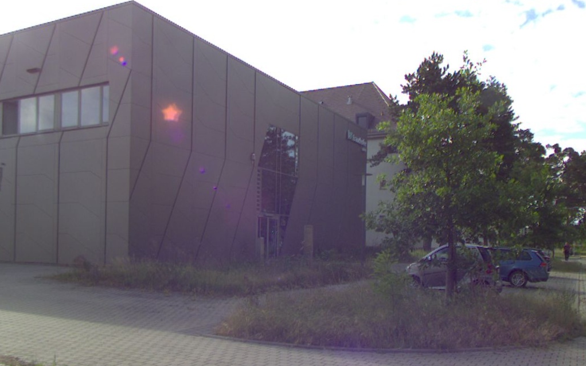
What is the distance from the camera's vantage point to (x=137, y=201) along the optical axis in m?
21.6

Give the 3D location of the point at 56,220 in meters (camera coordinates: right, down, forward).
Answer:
(-9.74, 1.48, 22.79)

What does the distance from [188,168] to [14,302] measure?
535 inches

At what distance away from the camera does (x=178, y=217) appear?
2386 centimetres

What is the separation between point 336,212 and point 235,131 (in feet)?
45.9

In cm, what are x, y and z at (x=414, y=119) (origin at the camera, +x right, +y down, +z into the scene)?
(287, -143, 1403)

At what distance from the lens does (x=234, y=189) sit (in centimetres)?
2801

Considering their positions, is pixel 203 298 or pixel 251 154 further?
pixel 251 154

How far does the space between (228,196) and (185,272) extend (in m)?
12.4

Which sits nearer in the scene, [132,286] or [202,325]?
[202,325]

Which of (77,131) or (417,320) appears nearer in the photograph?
(417,320)

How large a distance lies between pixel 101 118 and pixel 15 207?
537cm

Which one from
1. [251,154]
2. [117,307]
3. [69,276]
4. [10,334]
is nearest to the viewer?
[10,334]

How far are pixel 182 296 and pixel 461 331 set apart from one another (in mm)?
7050

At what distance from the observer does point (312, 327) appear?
8267 mm

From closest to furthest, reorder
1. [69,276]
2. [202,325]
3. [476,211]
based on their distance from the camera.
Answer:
1. [202,325]
2. [476,211]
3. [69,276]

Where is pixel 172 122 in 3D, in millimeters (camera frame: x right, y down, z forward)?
(-5076, -2434, 23910)

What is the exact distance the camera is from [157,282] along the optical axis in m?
15.1

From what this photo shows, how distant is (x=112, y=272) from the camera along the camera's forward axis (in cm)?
1586

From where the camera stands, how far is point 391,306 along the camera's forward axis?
930cm

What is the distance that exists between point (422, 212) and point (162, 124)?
13.5 m

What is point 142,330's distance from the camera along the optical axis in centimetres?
858

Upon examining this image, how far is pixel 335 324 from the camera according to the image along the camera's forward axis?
27.2 ft
